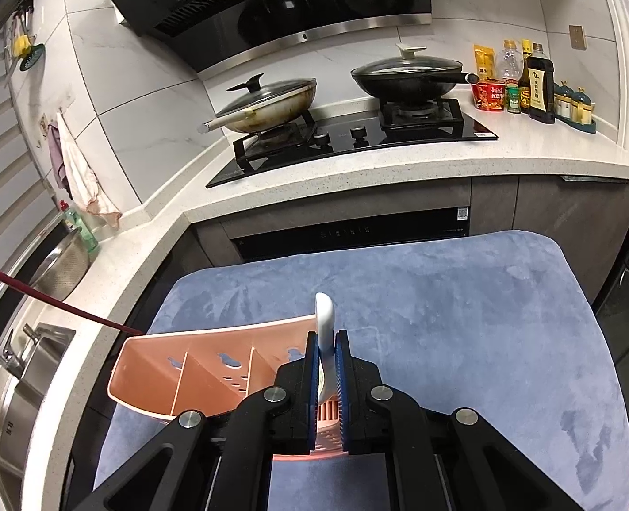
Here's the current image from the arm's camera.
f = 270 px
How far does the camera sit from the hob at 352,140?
65.7 cm

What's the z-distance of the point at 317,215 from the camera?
61.3 cm

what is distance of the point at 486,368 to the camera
22.2 cm

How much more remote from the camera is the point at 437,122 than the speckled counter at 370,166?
9.3 cm

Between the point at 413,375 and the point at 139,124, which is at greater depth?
the point at 139,124

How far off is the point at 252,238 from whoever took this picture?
69.2 cm

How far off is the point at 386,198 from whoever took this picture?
55.7 cm

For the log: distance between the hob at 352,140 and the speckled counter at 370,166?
18.6 cm

